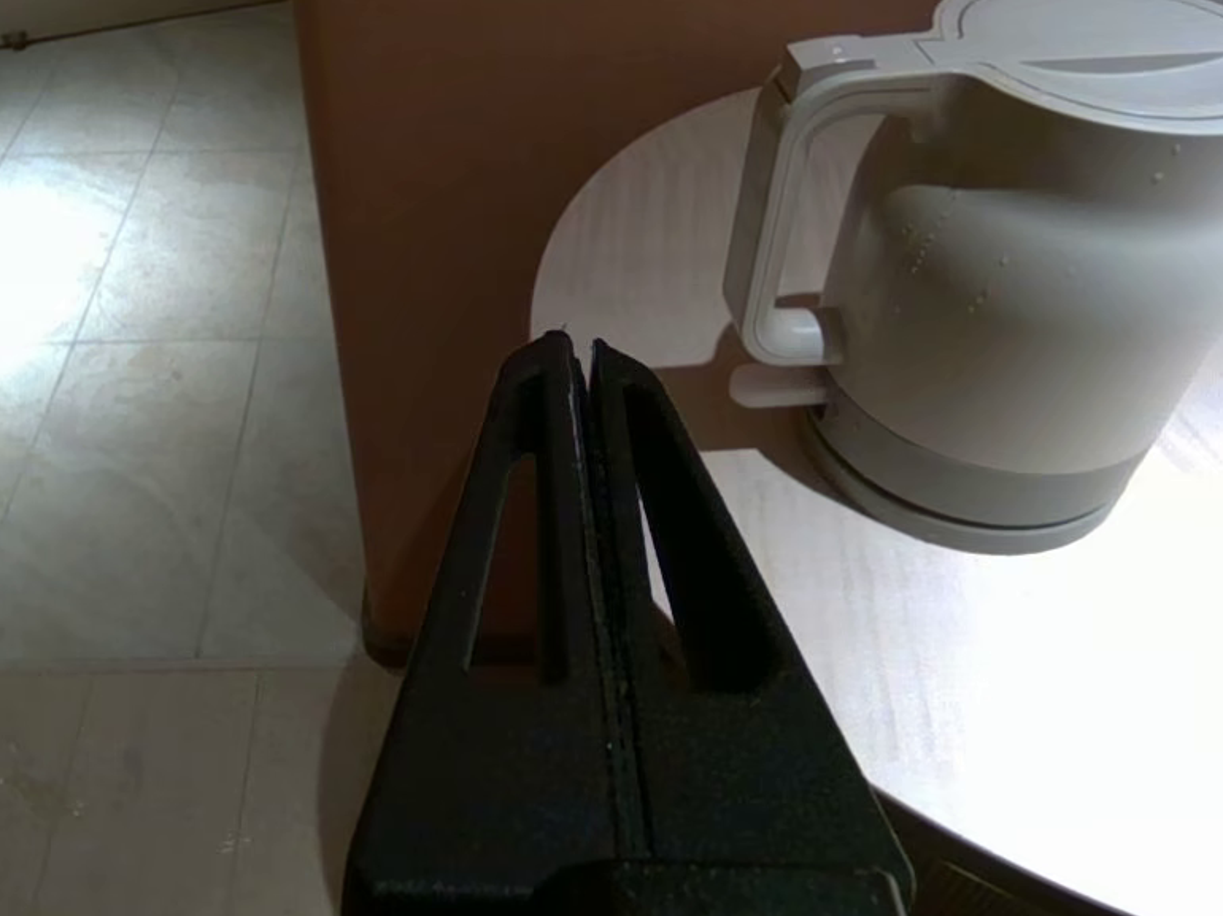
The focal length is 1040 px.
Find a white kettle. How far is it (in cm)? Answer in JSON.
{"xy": [1093, 105], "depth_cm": 31.6}
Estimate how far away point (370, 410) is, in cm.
96.6
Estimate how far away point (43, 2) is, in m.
2.330
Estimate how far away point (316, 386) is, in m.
1.559
